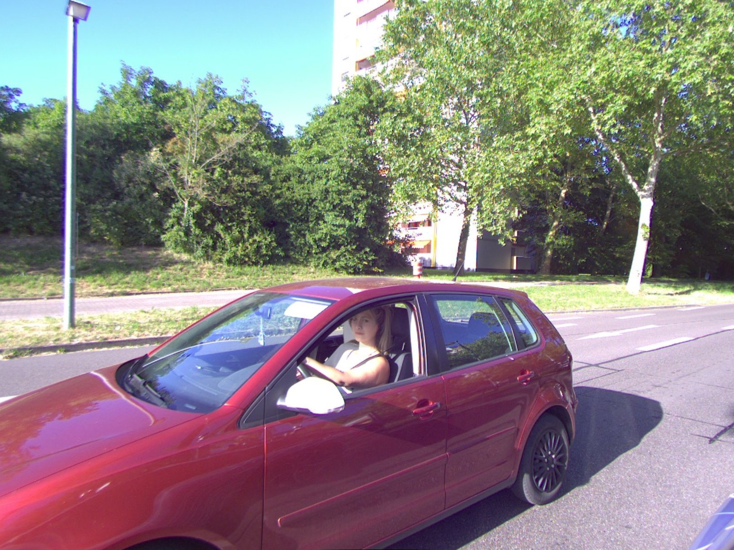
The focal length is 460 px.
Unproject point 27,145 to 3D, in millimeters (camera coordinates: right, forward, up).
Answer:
(-15189, 20748, 5612)

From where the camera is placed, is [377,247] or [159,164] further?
[377,247]

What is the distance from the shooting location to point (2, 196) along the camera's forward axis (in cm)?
1776

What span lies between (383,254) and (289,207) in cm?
561

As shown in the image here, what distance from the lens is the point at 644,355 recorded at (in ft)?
27.4

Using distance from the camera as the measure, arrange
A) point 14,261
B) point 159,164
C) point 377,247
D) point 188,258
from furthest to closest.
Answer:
1. point 377,247
2. point 159,164
3. point 188,258
4. point 14,261

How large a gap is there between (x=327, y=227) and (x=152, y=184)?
8.06m

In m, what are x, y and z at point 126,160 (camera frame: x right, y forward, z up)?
(-10.99, 21.09, 5.04)

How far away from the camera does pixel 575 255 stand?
123 feet

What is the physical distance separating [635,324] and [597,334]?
114 inches

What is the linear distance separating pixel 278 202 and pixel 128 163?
21.2 ft

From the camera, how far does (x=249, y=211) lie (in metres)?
20.7

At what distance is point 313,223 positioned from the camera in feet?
71.2

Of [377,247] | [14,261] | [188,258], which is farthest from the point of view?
[377,247]

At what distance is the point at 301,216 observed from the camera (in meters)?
22.4

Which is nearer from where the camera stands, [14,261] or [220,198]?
[14,261]

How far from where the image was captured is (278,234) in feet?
73.3

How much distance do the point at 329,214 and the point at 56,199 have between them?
11314mm

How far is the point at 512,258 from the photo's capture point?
162ft

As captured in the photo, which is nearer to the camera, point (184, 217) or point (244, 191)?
point (184, 217)

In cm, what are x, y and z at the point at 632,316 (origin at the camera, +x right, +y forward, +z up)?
(899, 1518, -133)

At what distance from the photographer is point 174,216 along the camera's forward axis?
1962cm

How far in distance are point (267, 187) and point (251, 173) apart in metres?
1.57
